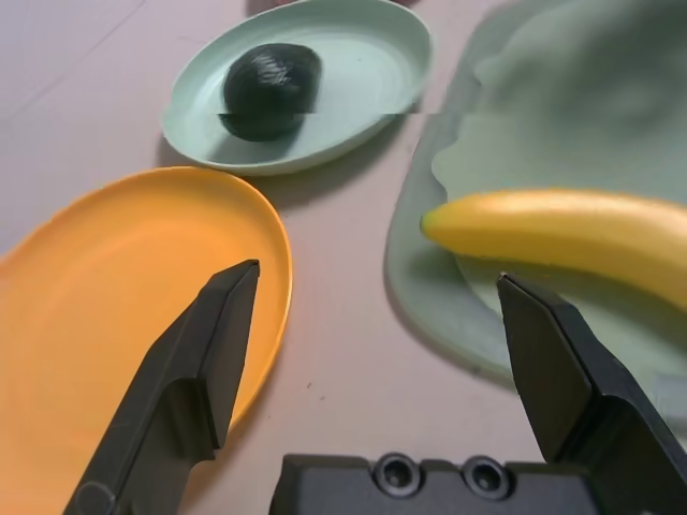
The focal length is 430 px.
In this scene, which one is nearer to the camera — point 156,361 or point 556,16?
point 156,361

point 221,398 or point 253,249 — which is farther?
point 253,249

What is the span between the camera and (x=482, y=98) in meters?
0.28

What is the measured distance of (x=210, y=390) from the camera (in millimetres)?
83

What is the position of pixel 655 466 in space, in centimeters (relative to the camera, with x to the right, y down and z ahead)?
(5.0, 3.3, 6.7)

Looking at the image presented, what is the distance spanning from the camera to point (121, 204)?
27.8cm

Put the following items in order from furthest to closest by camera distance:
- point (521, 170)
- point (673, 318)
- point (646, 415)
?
point (521, 170), point (673, 318), point (646, 415)

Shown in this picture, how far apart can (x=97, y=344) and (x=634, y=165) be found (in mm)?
306

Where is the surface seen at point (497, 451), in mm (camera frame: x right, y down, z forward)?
(61, 75, 165)

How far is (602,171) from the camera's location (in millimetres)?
225

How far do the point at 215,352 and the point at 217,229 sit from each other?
0.606 feet

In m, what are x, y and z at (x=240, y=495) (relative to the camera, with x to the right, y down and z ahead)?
(-0.042, 0.098, 0.176)

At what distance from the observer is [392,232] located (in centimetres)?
23.4

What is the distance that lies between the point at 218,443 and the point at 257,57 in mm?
242

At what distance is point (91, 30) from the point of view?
486 millimetres

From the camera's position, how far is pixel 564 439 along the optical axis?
3.29 inches

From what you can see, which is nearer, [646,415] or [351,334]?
[646,415]

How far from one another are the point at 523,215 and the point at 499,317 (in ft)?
0.16

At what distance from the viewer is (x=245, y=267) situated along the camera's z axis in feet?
0.38

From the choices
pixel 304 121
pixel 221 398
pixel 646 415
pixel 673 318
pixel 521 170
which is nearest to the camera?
pixel 646 415

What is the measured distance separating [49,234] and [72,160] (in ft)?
0.32

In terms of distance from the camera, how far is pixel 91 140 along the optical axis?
1.157 ft

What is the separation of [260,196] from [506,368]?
16.1cm
